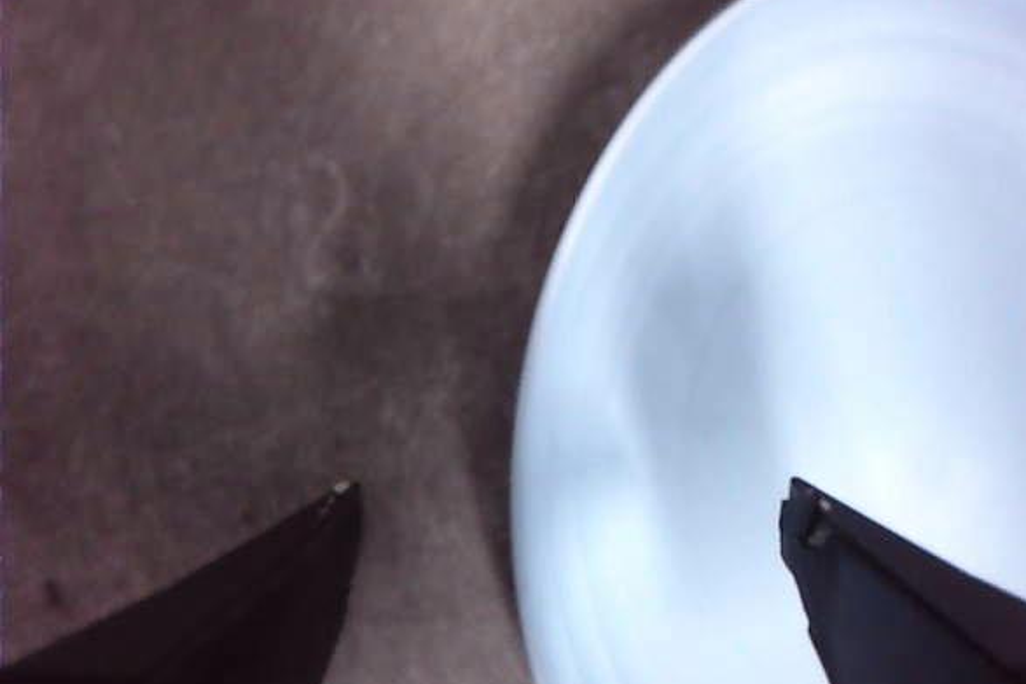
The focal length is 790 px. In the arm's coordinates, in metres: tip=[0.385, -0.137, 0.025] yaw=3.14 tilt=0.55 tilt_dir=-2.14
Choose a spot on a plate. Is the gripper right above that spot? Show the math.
Plate: pixel (836, 263)
Where the gripper would land: (551, 501)
Offset right in the image ≈ 0.062 m
Offset up in the image ≈ 0.047 m
Image right, in the arm's axes = (cos(yaw), sin(yaw)) = (cos(3.14), sin(3.14)) = (-1.000, 0.002)
Image up, in the arm's axes = (-sin(yaw), cos(yaw)) = (-0.002, -1.000)
Move = offset right × image right + offset up × image up = 0.062 × (-1.000, 0.002) + 0.047 × (-0.002, -1.000) = (-0.062, -0.047) m
Goal = tip + move = (0.385, -0.137) + (-0.062, -0.047) = (0.323, -0.184) m
Length of the move = √((-0.062)² + (-0.047)²) = 0.078 m
Lined up (within 0.02 m)? 0.078 ≥ 0.02, so no
